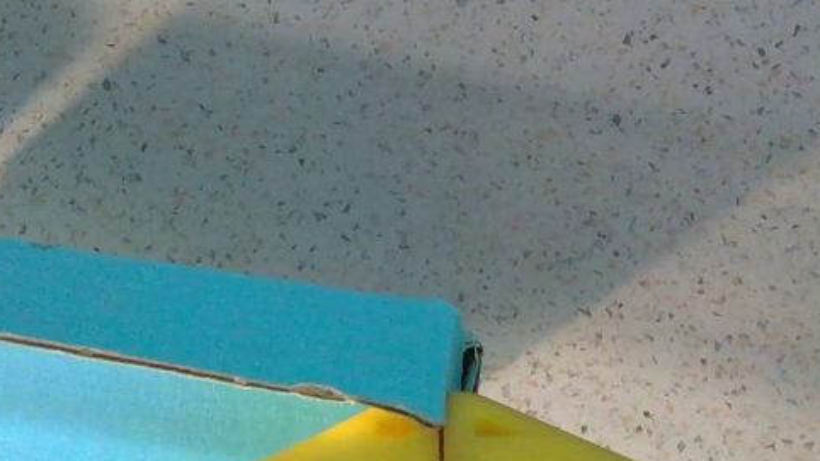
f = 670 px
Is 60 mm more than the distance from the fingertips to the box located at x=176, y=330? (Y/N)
Y
